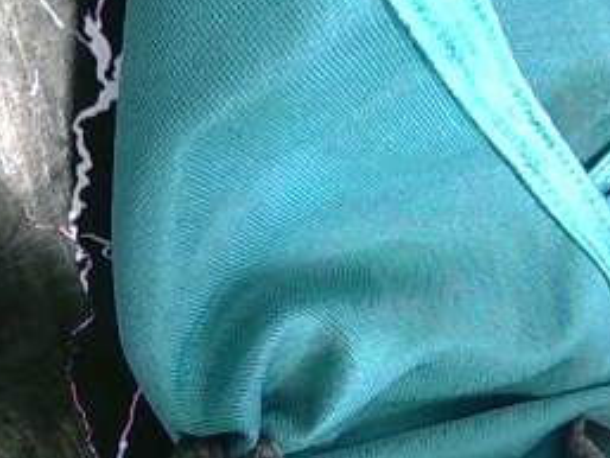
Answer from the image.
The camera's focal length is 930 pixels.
If I'm looking through this camera, how far away is point <188, 233>, in m? Return JSON.
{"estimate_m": 0.123}
Compute the depth of point <473, 164> in camera coordinates. I need it in m. Return JSON.
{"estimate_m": 0.154}
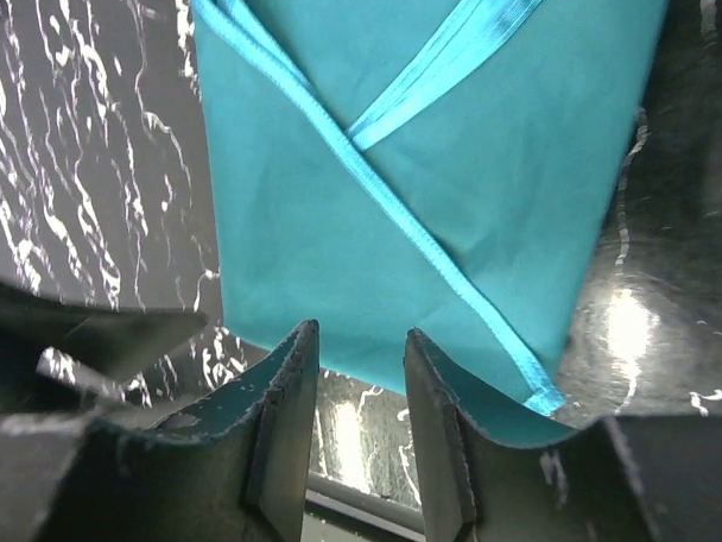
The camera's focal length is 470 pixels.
If I'm looking through this camera, how far away is point <225, 89>, in m? Return JSON.
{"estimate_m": 0.264}
Compute the depth of point <355, 165> in camera coordinates. I need it in m. Return JSON.
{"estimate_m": 0.236}
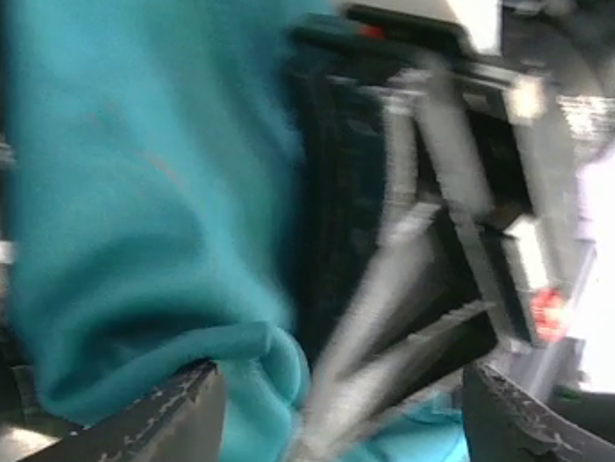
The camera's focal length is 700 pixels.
If I'm looking through this camera, how far away is point <269, 154>, in m? Return JSON.
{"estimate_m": 0.205}
Compute the depth of point <345, 350> in camera coordinates. I need it in m. Return JSON.
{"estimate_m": 0.190}
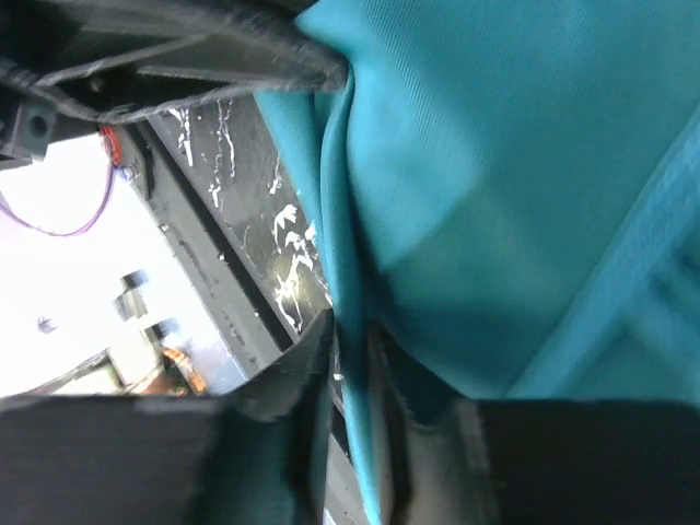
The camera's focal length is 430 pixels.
If I'm looking through this camera, how far away is point <491, 260>, in m? Return JSON.
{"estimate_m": 0.116}
Compute the depth of point <476, 30> in camera coordinates. I need it in m. Return JSON.
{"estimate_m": 0.093}
